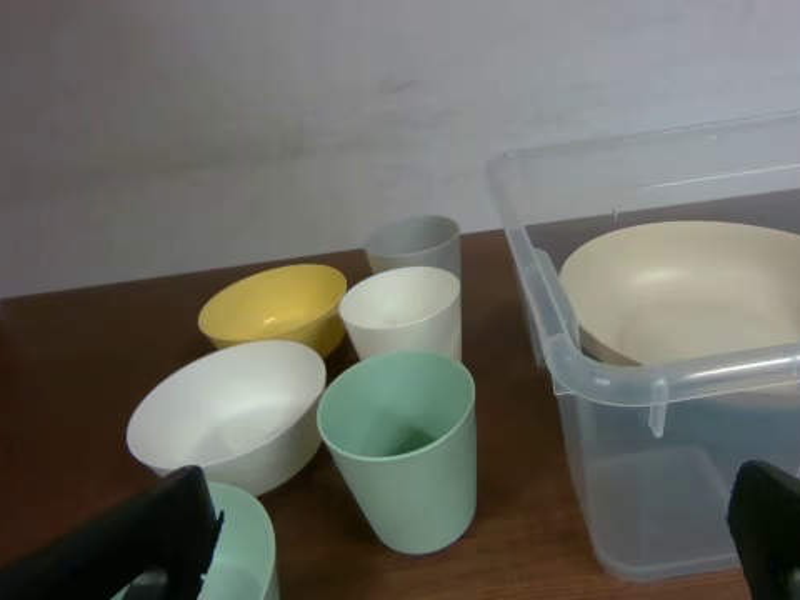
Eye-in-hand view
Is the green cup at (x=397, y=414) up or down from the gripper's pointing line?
down
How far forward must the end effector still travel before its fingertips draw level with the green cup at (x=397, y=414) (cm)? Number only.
16.8
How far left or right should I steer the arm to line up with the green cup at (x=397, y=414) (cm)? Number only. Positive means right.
-4.4
